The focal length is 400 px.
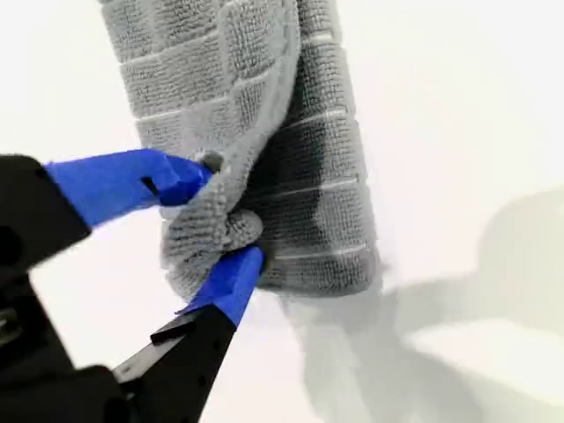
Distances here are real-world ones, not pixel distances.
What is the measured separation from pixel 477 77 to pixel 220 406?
0.693 ft

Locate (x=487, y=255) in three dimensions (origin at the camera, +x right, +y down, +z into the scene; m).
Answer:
(0.076, 0.017, 0.151)

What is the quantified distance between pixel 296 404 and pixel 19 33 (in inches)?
10.81

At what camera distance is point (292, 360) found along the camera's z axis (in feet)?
0.659

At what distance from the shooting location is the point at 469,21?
13.6cm

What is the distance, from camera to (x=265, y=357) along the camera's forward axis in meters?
0.208

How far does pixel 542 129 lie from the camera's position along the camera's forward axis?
0.441ft

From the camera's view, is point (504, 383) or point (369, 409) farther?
point (369, 409)

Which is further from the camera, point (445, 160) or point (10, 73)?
point (10, 73)

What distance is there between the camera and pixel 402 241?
16.4 centimetres

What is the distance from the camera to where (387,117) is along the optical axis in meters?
0.159

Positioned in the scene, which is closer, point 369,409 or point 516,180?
point 516,180

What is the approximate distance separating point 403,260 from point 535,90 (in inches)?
3.03

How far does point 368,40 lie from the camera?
0.154 meters

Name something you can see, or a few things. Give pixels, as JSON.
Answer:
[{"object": "towel", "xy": [207, 233]}]

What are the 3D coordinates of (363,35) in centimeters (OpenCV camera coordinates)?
(3.0, -6.8, 15.5)

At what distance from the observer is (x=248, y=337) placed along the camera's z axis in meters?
0.209

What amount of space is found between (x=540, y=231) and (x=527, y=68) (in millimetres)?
56
